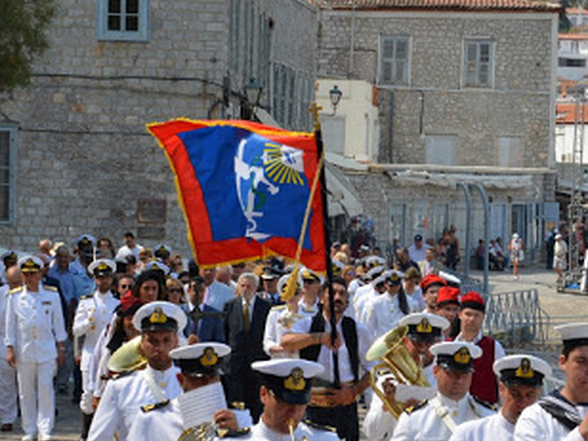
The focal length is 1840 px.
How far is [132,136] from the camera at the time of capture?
32.3 meters

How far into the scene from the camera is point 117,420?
9672 mm

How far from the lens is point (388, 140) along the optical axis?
67.0 metres

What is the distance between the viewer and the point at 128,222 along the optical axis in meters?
32.4

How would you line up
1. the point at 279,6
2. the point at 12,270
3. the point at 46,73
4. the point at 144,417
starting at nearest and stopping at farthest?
the point at 144,417
the point at 12,270
the point at 46,73
the point at 279,6

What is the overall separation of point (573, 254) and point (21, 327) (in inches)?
1345

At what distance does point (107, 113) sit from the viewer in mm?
32306

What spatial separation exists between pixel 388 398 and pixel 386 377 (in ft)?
0.74

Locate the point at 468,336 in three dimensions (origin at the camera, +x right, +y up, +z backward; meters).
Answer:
(1.10, -0.73, -11.58)

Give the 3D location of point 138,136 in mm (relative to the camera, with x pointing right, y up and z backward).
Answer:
(-2705, 1461, -32307)

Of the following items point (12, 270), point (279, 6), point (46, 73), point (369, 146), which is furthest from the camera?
point (369, 146)

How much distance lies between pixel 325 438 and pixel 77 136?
82.4ft

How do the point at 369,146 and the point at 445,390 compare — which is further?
the point at 369,146

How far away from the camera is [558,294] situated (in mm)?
43866

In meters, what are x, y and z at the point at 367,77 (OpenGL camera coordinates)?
(2.66, 5.18, -66.81)

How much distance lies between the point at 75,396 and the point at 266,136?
6.94m

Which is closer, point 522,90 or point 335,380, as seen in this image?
point 335,380

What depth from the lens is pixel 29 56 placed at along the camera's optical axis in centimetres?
2761

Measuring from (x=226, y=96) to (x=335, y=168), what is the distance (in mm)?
10813

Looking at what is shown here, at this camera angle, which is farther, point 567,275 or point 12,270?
point 567,275

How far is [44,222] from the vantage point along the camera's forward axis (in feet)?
107

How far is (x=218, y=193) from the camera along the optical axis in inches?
622

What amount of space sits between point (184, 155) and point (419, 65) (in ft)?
166
